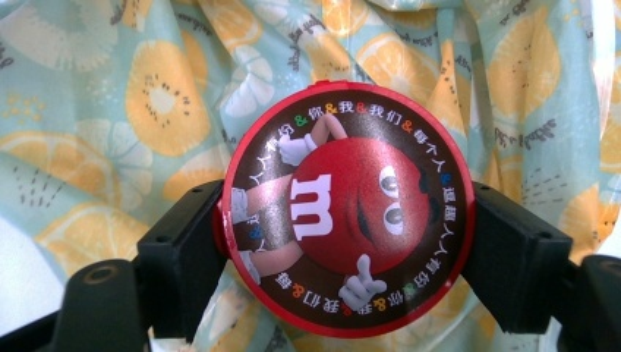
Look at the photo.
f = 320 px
[request] Is the round red candy tin at <347, 197>'s width under 160 mm?
(a) Yes
(b) No
[reply] (a)
[request] Depth-wise, the round red candy tin at <347, 197> or the lemon-print cloth bag at <141, 81>: which comes first?
(a) the lemon-print cloth bag
(b) the round red candy tin
[reply] (b)
